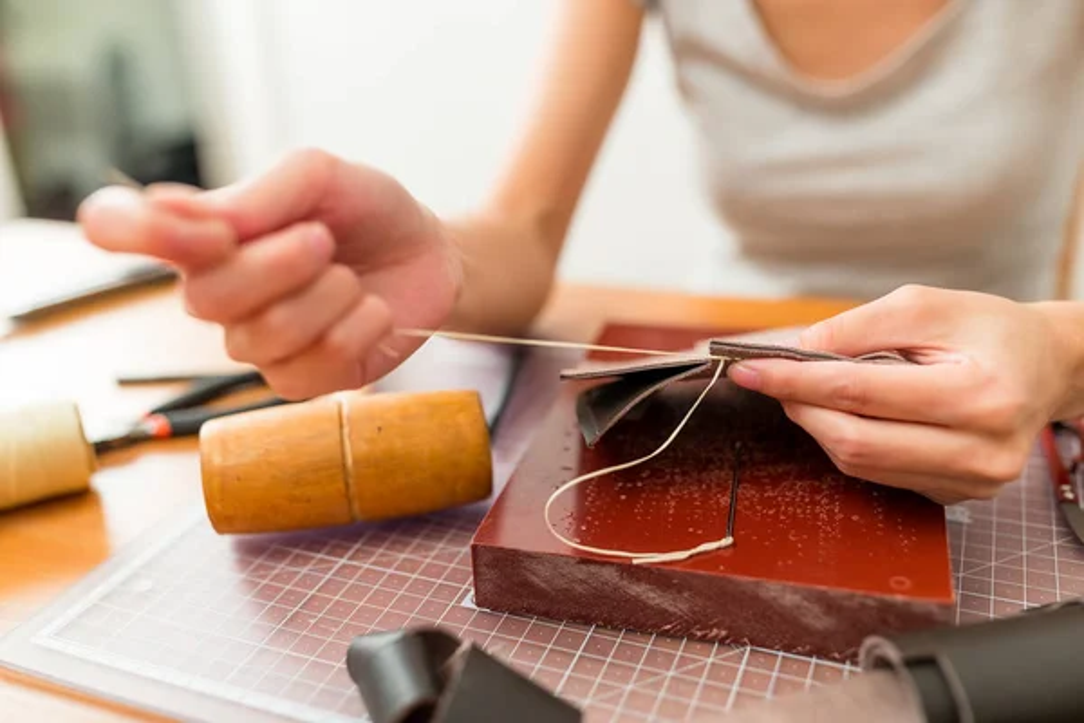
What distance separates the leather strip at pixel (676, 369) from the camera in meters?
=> Around 0.424 meters.
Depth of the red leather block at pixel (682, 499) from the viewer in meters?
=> Approximately 0.423 meters.
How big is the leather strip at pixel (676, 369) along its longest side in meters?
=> Roughly 0.108 meters at its longest.
